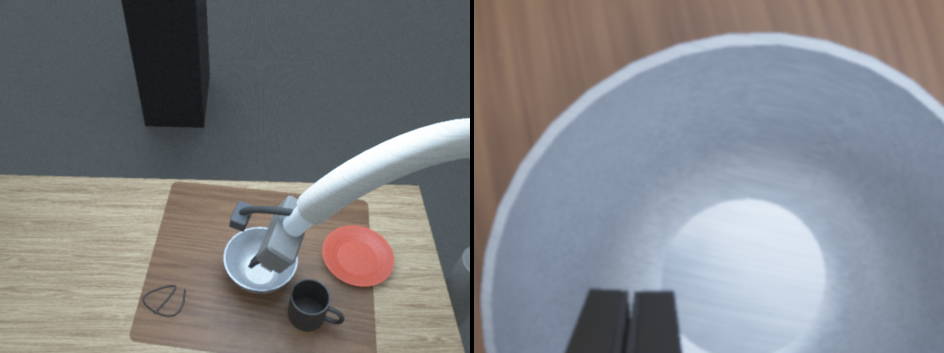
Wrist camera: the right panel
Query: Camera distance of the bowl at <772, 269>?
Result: about 19.6 centimeters
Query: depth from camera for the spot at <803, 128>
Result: about 17.8 centimeters
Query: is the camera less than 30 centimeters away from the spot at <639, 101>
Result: yes
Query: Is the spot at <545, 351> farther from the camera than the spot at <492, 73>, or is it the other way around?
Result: the spot at <492, 73>
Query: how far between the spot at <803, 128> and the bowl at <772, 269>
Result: about 5.5 centimeters
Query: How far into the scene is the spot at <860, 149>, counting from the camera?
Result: about 17.5 centimeters
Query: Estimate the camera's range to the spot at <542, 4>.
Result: about 19.8 centimeters
